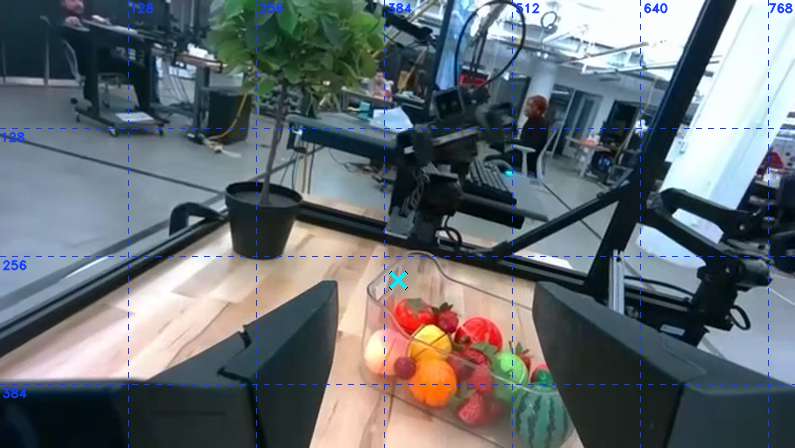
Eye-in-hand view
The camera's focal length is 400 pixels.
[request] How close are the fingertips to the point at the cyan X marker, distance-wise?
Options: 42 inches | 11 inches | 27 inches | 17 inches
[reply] 17 inches
